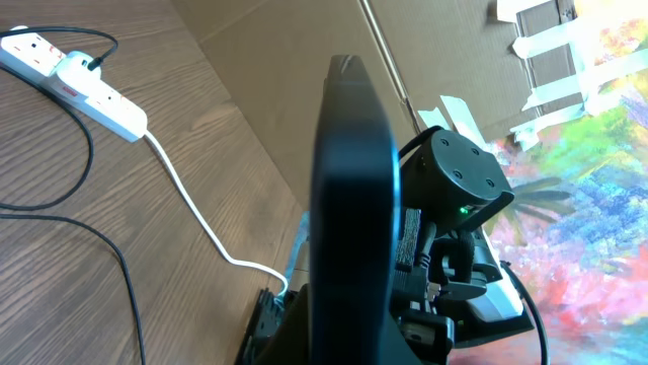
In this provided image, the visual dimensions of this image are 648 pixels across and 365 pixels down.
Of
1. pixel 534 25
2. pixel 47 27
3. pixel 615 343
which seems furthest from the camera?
pixel 615 343

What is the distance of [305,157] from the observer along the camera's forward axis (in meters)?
1.017

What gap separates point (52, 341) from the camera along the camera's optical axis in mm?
367

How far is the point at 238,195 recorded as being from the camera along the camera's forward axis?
0.795m

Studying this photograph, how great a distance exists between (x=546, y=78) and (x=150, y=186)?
37.88 inches

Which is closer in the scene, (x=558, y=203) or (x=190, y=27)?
(x=190, y=27)

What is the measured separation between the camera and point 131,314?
1.497 feet

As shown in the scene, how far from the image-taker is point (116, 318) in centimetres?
43.7

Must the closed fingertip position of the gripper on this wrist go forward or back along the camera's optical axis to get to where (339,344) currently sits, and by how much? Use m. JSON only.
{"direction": "back", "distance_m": 0.035}

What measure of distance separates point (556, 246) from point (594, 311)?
0.361 meters

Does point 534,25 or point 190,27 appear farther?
point 190,27

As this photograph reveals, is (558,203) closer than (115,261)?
No

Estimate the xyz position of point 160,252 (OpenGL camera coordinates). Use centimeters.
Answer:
(-27.0, -11.4, -53.7)

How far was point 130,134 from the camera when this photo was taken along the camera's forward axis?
21.62 inches

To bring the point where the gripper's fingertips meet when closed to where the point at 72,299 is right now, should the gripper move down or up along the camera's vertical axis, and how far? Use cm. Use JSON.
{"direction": "down", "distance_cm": 10.8}

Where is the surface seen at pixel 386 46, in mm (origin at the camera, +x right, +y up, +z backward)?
(158, 352, -844)

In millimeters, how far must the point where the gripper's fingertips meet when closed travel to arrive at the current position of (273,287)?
735

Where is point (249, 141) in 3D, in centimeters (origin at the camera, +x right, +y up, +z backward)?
(-21.5, 11.9, -94.0)

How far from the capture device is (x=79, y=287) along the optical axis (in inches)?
16.15

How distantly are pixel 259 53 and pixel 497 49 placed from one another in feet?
2.012

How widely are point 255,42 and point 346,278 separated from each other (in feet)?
3.013

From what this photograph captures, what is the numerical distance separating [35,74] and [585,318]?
172.4 cm

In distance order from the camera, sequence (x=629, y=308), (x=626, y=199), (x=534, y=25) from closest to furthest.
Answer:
(x=534, y=25)
(x=626, y=199)
(x=629, y=308)

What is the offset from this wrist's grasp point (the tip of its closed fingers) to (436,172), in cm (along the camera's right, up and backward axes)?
(6.9, 4.0, -10.6)

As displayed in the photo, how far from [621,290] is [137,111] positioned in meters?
1.567

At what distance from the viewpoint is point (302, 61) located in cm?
87.9

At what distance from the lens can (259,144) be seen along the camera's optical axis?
99.0 centimetres
